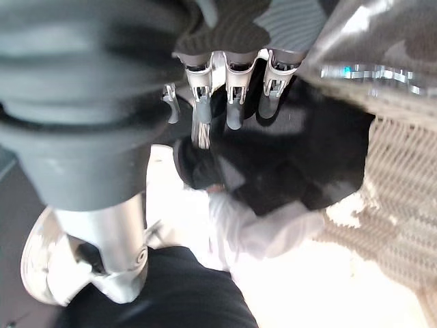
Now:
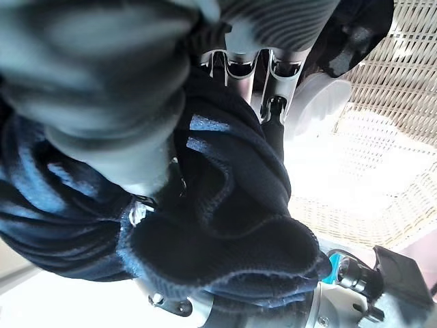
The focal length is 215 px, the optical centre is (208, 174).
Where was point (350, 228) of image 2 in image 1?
out of view
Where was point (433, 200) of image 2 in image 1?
out of view
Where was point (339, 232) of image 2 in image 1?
out of view
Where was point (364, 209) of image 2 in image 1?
out of view
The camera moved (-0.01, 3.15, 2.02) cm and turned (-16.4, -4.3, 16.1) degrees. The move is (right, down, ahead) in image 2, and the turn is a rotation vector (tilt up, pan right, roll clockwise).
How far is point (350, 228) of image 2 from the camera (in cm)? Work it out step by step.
In image 1: out of view, so can't triangulate
Estimated depth ≈ 43.2 cm
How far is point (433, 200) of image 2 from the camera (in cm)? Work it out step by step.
In image 1: out of view, so can't triangulate
Estimated depth ≈ 31.6 cm
